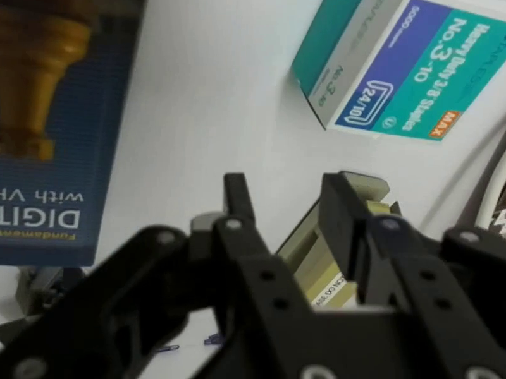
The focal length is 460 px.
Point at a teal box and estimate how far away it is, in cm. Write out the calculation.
Pixel: (424, 59)
Opposite edges: (317, 10), (481, 91)
Size in the image = √((481 − 317)² + (91 − 10)²) = 183 px
True size ≈ 8.5 cm
Depth = focal length × true size / size in the image = 460 × 8.5 / 183 = 21.4 cm
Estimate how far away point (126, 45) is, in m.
0.191
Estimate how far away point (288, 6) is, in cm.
23.6
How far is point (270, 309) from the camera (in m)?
0.087
